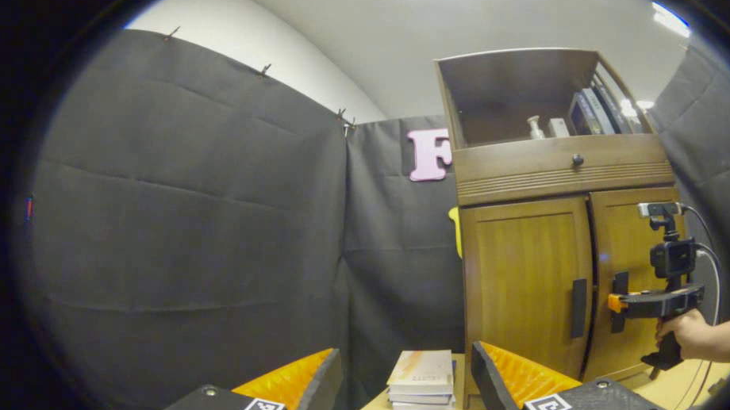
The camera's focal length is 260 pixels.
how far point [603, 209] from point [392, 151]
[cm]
117.2 cm
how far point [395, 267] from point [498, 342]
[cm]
78.9 cm
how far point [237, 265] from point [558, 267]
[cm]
99.7 cm
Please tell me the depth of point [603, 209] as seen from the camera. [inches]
13.0 in
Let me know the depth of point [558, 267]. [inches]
14.3 in
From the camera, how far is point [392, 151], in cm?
140.9 cm
